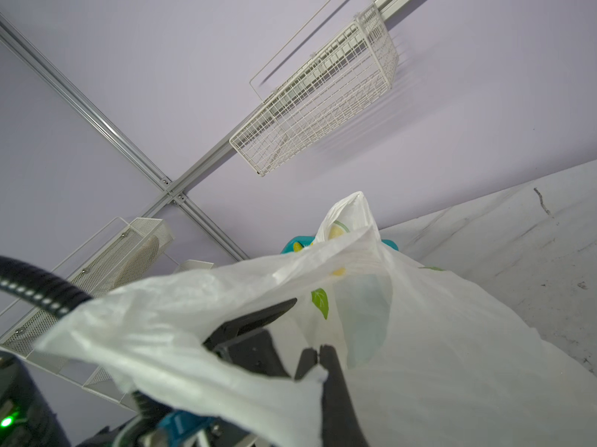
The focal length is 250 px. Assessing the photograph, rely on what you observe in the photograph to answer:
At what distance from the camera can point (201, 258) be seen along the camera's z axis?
86.8 cm

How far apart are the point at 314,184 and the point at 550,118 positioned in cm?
46.9

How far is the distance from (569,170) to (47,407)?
667 mm

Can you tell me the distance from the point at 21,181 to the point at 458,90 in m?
0.939

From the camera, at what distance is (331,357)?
0.275 feet

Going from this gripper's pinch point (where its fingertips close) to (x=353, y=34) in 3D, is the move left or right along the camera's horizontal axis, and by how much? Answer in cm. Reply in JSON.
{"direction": "right", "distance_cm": 8.2}

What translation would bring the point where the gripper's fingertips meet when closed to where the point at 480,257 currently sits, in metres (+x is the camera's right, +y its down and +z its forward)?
(0.308, 0.008, 0.316)

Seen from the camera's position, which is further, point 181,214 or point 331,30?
point 181,214

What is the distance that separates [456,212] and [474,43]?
288 mm

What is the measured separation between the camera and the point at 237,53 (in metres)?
0.495

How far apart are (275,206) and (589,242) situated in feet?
2.115

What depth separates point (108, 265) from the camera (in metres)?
0.658

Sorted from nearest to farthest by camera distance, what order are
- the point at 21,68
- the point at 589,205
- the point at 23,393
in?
the point at 23,393 < the point at 589,205 < the point at 21,68

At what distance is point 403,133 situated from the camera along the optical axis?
48.9 cm

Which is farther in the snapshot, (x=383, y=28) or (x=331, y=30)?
(x=331, y=30)

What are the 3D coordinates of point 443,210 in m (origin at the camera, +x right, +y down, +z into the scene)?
(0.326, -0.028, 0.537)

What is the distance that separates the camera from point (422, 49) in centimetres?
39.2

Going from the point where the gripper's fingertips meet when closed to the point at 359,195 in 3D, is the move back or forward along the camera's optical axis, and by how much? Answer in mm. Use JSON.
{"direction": "forward", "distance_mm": 93}

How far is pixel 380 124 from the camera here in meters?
0.494

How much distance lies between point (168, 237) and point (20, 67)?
535 mm

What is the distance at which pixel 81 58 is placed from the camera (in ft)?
2.121

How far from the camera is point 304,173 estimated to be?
639mm

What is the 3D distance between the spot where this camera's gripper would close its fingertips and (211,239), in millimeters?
874

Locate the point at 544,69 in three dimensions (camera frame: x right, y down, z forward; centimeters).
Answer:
(38.0, -22.3, 35.3)

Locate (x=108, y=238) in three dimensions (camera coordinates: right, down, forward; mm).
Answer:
(-497, 35, 700)

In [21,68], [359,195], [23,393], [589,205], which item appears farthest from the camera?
[21,68]
